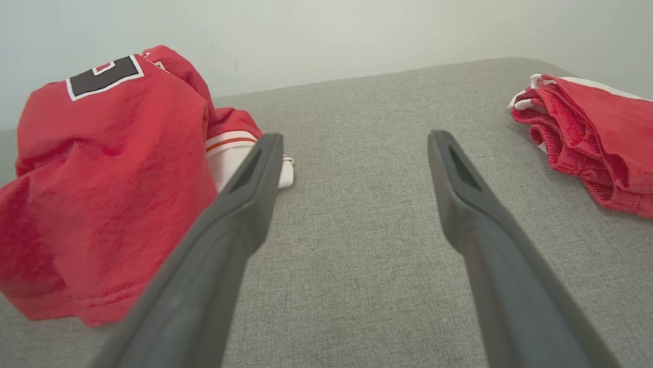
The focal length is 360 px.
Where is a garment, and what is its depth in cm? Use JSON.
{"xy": [73, 234], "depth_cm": 19.8}
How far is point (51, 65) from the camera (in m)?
0.63
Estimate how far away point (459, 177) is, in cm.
9.0
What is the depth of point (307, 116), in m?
0.40
